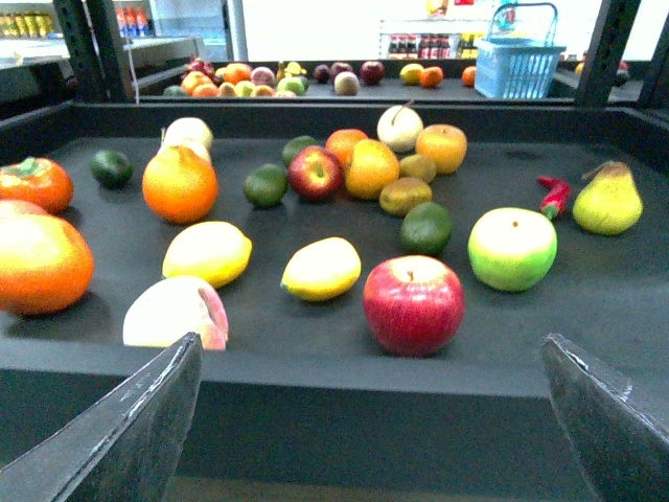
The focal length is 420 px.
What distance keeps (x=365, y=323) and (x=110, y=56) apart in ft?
3.25

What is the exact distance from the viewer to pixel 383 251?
0.51 meters

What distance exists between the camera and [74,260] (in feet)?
1.26

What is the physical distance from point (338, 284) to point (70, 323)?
0.823 feet

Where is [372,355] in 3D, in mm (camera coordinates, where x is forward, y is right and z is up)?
(347, 32, -82)

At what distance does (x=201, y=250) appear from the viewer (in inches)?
16.42

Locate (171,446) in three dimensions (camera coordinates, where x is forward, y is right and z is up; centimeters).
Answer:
(8.4, -3.3, -3.9)

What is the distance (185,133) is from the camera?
2.418 feet

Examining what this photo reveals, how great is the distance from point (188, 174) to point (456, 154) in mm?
434

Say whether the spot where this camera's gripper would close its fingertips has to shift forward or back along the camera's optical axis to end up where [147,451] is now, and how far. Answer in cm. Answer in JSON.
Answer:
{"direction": "back", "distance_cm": 2.5}

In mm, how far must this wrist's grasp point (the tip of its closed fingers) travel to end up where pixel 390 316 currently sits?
224

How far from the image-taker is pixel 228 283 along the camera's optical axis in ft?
1.46

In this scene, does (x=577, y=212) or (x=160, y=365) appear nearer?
(x=160, y=365)

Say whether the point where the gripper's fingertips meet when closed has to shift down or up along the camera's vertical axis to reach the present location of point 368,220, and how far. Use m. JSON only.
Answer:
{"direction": "up", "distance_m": 0.073}

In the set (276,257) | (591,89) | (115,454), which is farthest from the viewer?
(591,89)

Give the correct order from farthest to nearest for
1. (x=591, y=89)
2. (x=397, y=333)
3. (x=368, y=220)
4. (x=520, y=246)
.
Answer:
(x=591, y=89), (x=368, y=220), (x=520, y=246), (x=397, y=333)

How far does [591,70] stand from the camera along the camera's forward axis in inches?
35.99

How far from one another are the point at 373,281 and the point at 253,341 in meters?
0.12

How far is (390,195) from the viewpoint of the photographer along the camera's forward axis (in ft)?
1.92

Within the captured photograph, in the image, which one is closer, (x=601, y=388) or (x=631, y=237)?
(x=601, y=388)

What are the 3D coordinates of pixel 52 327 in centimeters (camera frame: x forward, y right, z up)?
(37.6, -25.7, -6.5)

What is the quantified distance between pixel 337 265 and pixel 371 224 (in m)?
0.18

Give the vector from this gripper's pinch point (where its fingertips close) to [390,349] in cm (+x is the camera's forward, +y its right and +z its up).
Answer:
(23.4, 3.7, -5.3)

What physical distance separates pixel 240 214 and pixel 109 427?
0.55 m

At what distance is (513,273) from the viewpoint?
0.41m

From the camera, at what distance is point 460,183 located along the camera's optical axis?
699 mm

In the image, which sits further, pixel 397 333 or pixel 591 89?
pixel 591 89
